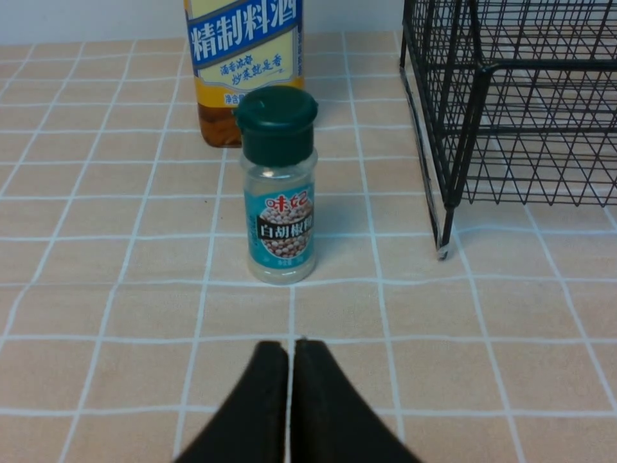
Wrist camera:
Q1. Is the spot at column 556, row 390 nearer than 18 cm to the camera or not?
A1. no

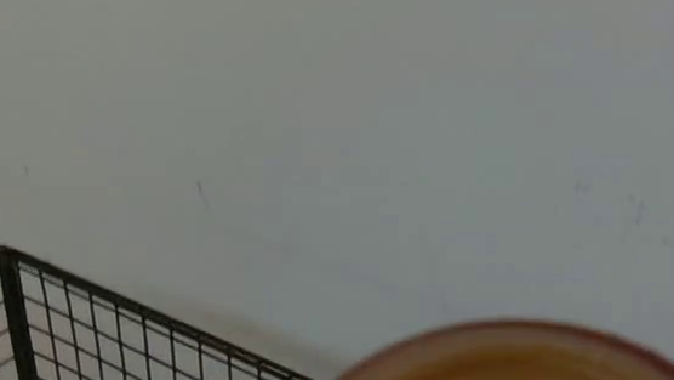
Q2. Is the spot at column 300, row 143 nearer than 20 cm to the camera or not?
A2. no

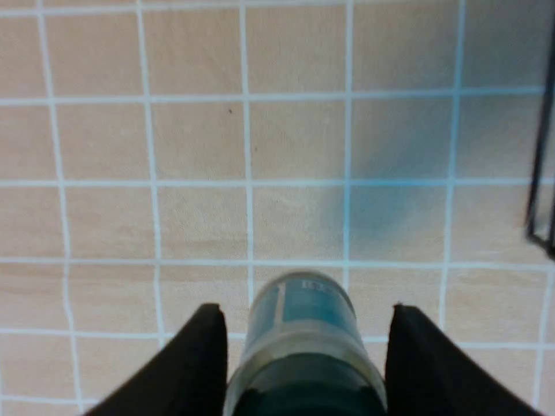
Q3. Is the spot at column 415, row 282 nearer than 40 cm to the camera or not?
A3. yes

